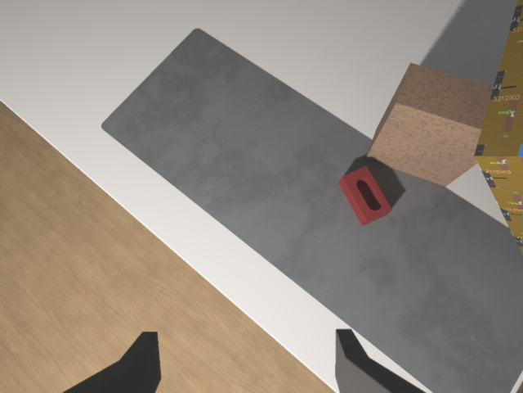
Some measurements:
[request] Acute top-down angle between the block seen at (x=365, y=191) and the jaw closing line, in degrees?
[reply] 67°
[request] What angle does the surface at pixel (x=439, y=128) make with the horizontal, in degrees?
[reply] 90°
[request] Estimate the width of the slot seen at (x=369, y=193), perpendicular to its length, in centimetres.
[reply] 1.8 centimeters
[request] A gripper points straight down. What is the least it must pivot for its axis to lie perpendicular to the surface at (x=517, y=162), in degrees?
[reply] 90°
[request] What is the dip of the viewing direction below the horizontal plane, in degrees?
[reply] 73°
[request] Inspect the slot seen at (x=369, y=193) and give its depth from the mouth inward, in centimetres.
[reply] 1.8 centimeters
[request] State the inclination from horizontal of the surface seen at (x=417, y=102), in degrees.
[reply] 0°
